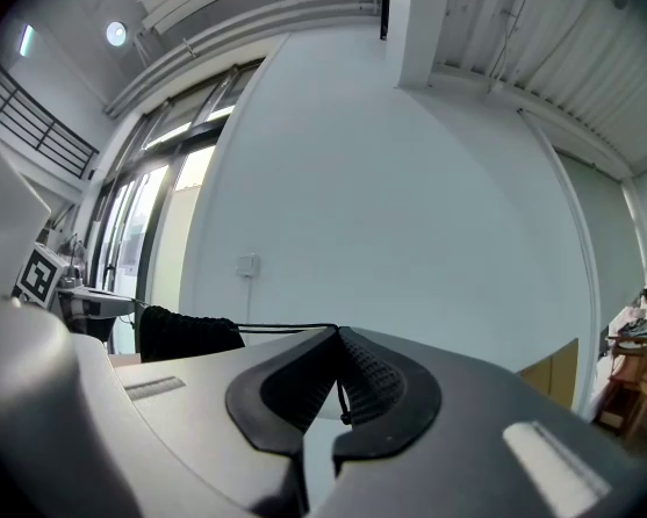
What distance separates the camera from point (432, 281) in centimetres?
58.6

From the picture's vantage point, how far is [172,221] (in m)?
1.317

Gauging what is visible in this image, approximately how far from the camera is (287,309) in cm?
65.2

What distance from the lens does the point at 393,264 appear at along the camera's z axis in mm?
621

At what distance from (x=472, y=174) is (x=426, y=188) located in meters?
0.295

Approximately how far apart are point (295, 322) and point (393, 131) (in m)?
1.010

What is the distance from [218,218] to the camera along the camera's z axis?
78.6 cm

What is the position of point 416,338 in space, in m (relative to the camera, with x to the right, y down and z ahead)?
(0.326, 0.291, 0.557)

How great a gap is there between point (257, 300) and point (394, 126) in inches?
42.62

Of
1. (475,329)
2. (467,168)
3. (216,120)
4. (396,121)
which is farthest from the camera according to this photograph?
(216,120)

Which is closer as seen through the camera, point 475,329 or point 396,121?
point 475,329

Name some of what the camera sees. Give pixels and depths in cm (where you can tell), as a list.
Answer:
- bag (186, 333)
- drawstring (293, 325): 63.2 cm

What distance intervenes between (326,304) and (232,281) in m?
0.411

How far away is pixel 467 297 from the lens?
1.807 ft

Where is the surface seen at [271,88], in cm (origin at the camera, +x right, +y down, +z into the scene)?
(-43.4, -130.0, 97.5)

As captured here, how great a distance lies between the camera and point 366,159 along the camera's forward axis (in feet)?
2.358

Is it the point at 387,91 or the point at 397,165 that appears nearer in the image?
the point at 397,165

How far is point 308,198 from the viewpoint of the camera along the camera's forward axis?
2.381 ft
